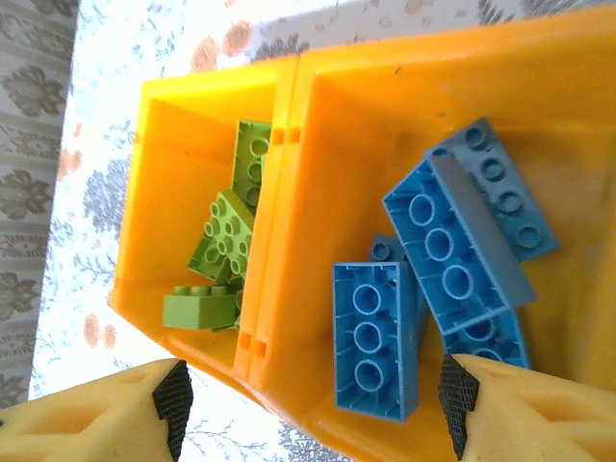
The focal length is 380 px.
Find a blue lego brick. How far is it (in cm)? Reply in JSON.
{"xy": [472, 278], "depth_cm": 13.7}
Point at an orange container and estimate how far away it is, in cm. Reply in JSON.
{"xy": [371, 105], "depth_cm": 16.9}
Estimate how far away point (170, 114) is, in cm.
22.5
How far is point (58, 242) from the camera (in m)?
0.47
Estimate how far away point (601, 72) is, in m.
0.11
